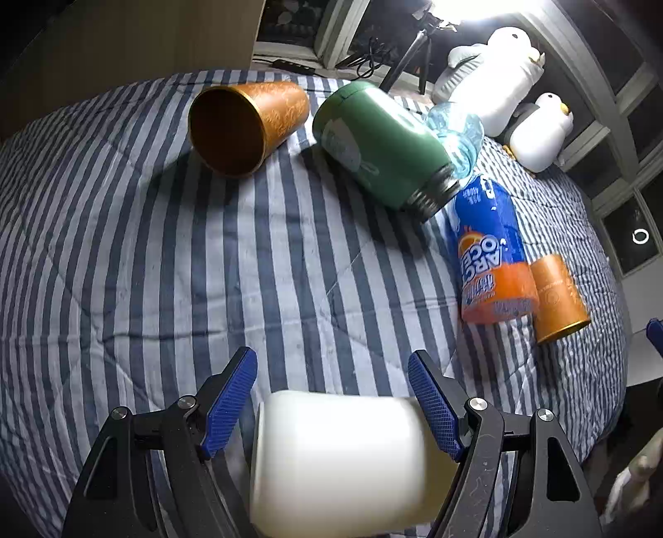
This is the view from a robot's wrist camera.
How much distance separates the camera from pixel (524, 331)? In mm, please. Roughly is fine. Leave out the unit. 216
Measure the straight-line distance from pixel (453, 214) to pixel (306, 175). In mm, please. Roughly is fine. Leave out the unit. 135
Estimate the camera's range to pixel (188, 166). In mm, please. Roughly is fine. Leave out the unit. 169
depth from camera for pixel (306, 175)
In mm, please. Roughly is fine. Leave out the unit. 198
